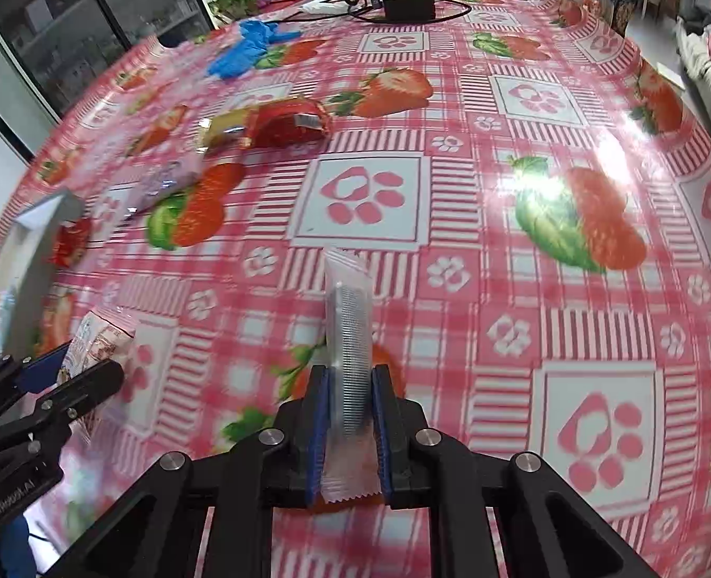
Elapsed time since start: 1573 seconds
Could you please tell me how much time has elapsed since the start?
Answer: 1573 seconds have elapsed since the start.
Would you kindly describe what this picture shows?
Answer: Black gripper jaws are positioned around a slim clear packet on a table with a red and white patterned cloth, with other small wrapped items and a second gripper nearby.
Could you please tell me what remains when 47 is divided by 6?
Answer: A remainder of 5
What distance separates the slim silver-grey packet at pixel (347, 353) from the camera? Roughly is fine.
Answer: About 120 mm
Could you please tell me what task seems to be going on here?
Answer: Picking up small wrapped items
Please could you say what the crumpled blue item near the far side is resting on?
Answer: The crumpled blue item is on the patterned tablecloth.
